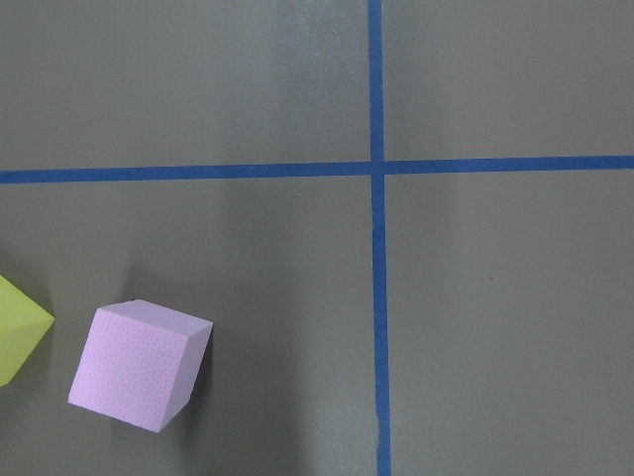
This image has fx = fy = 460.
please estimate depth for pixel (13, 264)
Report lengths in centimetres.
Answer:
Maybe 34.9 centimetres.
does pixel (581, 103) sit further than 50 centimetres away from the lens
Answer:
no
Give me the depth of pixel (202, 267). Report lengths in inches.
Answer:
That's 13.5 inches.
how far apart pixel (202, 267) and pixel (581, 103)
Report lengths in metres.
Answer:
Close to 0.308 metres.
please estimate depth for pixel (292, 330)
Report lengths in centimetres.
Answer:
Pixel (292, 330) sits about 34.0 centimetres away.
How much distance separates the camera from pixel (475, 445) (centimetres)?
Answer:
It's roughly 33.2 centimetres from the lens.
